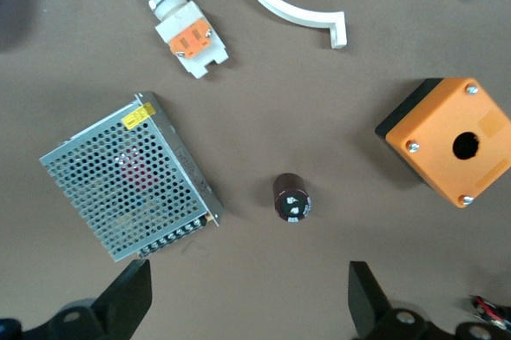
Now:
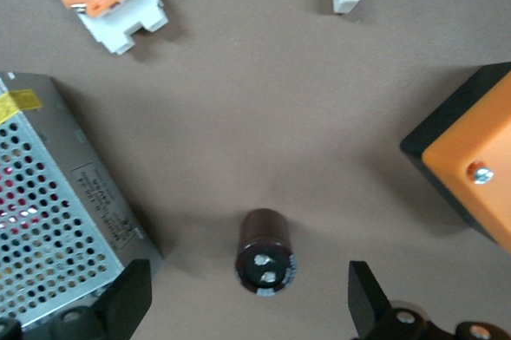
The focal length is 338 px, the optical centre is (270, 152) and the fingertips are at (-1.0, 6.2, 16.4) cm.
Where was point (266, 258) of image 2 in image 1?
[293, 199]
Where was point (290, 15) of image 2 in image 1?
[303, 49]
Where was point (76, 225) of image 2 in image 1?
[180, 182]
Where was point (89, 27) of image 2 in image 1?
[183, 63]
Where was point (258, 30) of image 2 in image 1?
[283, 59]
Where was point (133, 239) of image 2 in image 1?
[207, 193]
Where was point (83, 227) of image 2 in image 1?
[184, 184]
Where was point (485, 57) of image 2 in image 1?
[428, 73]
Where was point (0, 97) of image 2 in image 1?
[138, 108]
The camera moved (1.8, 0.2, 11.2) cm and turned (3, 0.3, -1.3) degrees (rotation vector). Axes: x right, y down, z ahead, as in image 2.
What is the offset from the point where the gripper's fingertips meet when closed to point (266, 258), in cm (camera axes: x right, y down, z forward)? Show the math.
Match in image 1: (293, 199)
Lens distortion: small
With the camera's turn undone = (293, 199) rotated by (-3, -0.3, 1.3) degrees = (290, 218)
Disparity in y = 218 - 258 = -40 px
Pixels from centre = 218 - 152 = 66 px
Depth = (focal length * move down - pixels from centre * move ahead) / disparity = (338 * 0.2 - 66 * 11.2) / (-40) = (67.6 - 739.2) / (-40) = -671.6 / (-40) = 16.8 cm
Right of the camera = (x - centre x) * depth / focal length = (266 - 270) * 16.8 / 338 = -0.2 cm
Down from the camera = (y - centre y) * depth / focal length = (258 - 152) * 16.8 / 338 = 5.3 cm
From the fingertips = (right, down, depth) - fingertips = (-0.2, 5.3, 16.8) - (-1.0, 6.2, 16.4) = (0.8, -0.9, 0.4) cm
Between the fingers? yes
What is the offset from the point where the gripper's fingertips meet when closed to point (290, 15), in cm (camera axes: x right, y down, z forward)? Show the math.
Match in image 1: (303, 49)
Lens distortion: small
With the camera's turn undone = (303, 49) rotated by (-3, -0.3, 1.3) degrees = (303, 69)
Disparity in y = 69 - 15 = 54 px
Pixels from centre = 69 - 152 = -83 px
Depth = (focal length * move down - pixels from centre * move ahead) / disparity = (338 * 0.2 - (-83) * 11.2) / 54 = (67.6 - (-929.6)) / 54 = 997.2 / 54 = 18.5 cm
Right of the camera = (x - centre x) * depth / focal length = (290 - 270) * 18.5 / 338 = 1.1 cm
Down from the camera = (y - centre y) * depth / focal length = (15 - 152) * 18.5 / 338 = -7.5 cm
From the fingertips = (right, down, depth) - fingertips = (1.1, -7.5, 18.5) - (-1.0, 6.2, 16.4) = (2.1, -13.7, 2.1) cm
Between the fingers? no
